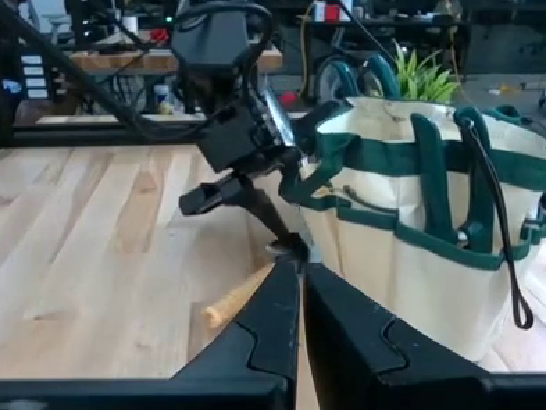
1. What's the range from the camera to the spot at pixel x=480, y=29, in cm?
Around 461.3 cm.
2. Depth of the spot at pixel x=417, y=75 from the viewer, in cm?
Around 49.3 cm.
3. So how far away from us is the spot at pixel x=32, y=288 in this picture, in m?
Around 0.377 m.
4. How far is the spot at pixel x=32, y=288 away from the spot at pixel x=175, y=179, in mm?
Around 247 mm.
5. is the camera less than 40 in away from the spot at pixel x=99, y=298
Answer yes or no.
Yes.
